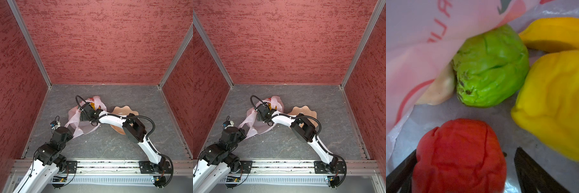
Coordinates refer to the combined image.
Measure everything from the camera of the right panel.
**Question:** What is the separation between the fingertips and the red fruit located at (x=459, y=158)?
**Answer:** Approximately 1.7 centimeters.

